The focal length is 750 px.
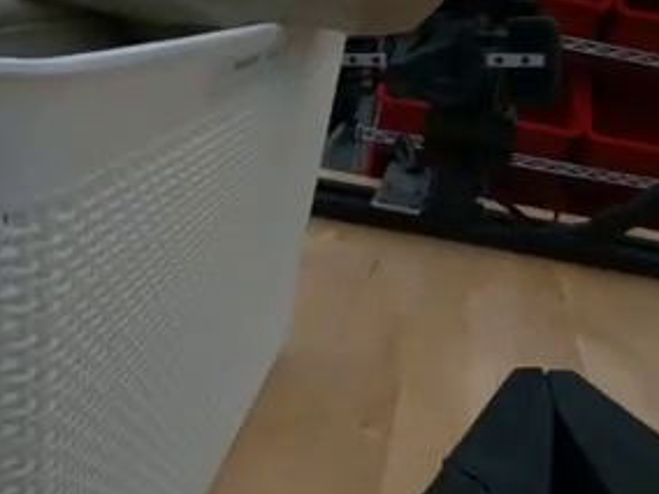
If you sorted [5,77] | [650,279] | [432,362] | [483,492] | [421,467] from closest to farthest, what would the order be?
[483,492], [5,77], [421,467], [432,362], [650,279]

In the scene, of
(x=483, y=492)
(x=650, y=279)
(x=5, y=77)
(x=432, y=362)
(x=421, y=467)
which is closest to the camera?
(x=483, y=492)

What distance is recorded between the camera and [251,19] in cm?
25.6

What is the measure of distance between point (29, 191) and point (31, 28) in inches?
4.80

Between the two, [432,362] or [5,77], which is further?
[432,362]

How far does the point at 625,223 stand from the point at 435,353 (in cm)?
33.2

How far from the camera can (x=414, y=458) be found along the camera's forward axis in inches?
15.61

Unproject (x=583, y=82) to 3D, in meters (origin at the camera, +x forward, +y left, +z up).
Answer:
(2.037, -0.713, 0.467)

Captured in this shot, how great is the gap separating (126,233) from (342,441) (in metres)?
0.256

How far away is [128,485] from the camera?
0.236m

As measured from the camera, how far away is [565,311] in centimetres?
60.7

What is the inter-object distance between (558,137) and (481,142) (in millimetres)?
1369

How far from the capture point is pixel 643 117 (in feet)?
6.776

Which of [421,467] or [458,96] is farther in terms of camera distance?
[458,96]

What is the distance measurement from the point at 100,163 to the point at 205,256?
9.4cm

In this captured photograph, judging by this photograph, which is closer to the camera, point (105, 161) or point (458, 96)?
point (105, 161)

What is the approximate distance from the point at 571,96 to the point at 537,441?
2.115 metres

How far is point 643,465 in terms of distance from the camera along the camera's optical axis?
69mm

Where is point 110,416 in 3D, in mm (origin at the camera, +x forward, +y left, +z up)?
(202, 53, -43)

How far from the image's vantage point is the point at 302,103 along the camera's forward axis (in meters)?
0.334

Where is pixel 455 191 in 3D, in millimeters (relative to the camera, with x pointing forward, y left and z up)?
(741, -127, 55)

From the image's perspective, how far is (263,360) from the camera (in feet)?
1.411

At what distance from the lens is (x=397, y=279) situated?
0.629m
